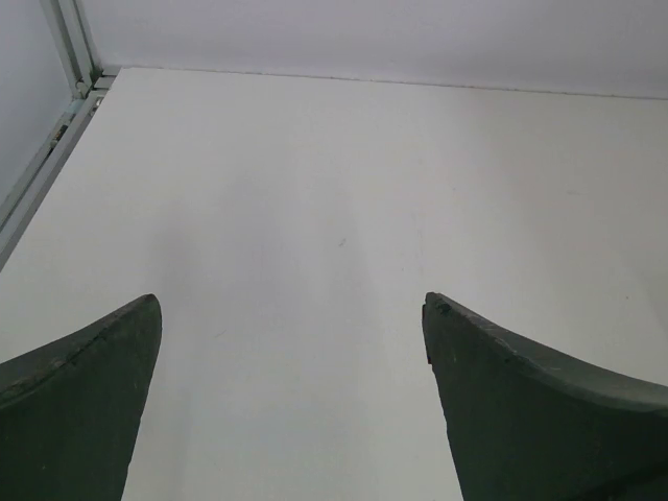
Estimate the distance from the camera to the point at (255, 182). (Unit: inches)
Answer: I'd say 15.1 in.
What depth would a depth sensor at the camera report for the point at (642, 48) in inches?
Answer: I'd estimate 20.1 in.
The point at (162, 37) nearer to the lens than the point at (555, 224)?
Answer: nope
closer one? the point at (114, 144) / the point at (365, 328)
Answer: The nearer one is the point at (365, 328).
